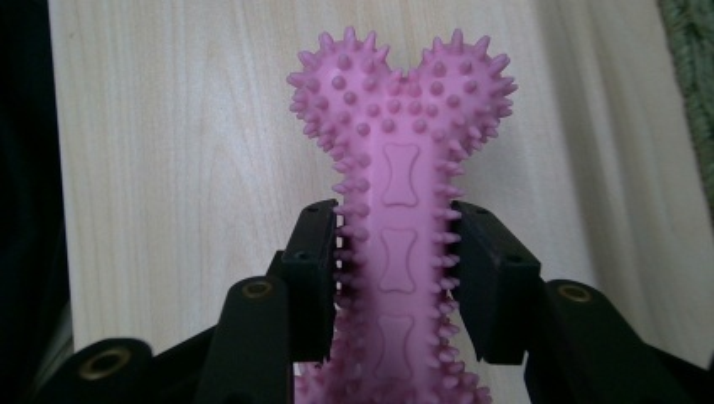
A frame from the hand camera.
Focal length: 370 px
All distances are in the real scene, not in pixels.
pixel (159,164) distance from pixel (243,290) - 105 mm
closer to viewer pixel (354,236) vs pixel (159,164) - Pixel (354,236)
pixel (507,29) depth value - 142 mm
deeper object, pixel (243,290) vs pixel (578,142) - Pixel (578,142)
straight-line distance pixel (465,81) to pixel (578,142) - 84 mm
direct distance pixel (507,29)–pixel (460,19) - 19 mm
